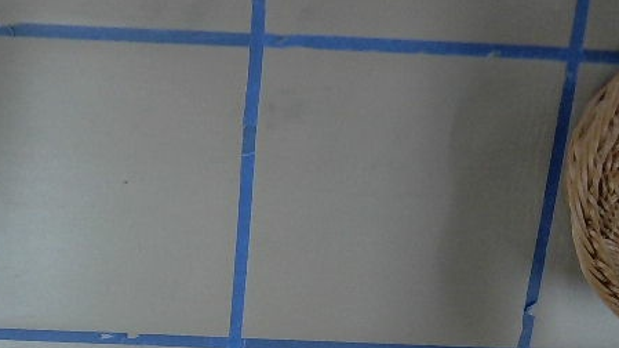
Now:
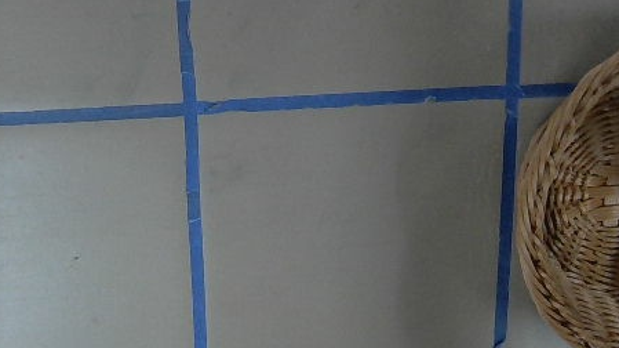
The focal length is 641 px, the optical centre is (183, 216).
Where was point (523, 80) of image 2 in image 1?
[586, 44]
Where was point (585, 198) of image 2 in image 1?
out of view
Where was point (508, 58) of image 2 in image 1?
[574, 21]
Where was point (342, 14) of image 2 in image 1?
out of view
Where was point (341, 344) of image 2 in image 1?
[377, 292]
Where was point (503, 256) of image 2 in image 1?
[546, 218]
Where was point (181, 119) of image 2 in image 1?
[246, 50]
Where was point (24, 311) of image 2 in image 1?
[67, 231]
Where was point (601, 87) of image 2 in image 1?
out of view
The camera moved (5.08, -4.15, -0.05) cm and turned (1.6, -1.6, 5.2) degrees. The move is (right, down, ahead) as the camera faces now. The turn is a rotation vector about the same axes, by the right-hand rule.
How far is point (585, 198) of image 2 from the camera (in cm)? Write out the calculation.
Same point in image 1: out of view, so can't triangulate
Estimated depth ≈ 47.2 cm
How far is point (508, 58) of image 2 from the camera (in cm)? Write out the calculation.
Same point in image 1: (574, 21)
Lens distortion: small
With the camera's turn undone = (574, 21) rotated by (-1.6, 1.6, -5.2) degrees = (577, 2)
Disparity in x = 577 - 508 = 69 px
Pixels from centre = 577 - 183 = 394 px
Depth = (focal length * move right - pixels from centre * move ahead) / disparity = (641 * 5.08 - 394 * (-0.05)) / 69 = (3256.28 - (-19.7)) / 69 = 3275.98 / 69 = 47.5 cm
